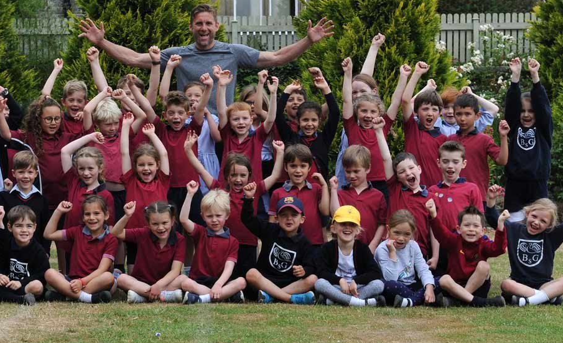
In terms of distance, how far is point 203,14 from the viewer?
864cm

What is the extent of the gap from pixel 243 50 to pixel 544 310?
11.1 ft

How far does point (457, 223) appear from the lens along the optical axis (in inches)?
307

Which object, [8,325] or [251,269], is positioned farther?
[251,269]

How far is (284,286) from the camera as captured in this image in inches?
305

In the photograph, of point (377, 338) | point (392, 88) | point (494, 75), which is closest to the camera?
point (377, 338)

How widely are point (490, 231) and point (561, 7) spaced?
6.40 meters

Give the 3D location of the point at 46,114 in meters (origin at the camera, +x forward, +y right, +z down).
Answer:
(8.41, -1.96, -0.48)

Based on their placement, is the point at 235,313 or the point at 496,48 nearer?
the point at 235,313

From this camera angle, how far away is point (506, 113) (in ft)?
28.0

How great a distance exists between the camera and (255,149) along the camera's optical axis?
8.35 m

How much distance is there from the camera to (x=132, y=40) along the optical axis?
1259cm

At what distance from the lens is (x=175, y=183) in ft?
27.6

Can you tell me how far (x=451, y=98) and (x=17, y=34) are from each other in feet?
29.0

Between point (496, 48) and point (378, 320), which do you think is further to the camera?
point (496, 48)

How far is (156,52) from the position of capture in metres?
8.37

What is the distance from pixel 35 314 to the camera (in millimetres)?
6926

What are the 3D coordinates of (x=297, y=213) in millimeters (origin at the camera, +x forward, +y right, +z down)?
(7719, 117, 315)

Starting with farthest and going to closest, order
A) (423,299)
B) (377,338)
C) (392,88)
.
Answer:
(392,88) → (423,299) → (377,338)

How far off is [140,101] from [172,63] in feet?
1.41

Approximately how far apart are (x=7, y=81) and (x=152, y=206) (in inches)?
291

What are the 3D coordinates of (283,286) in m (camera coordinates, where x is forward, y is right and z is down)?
(7.76, 0.01, 0.87)

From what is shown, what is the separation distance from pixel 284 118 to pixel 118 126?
142 centimetres
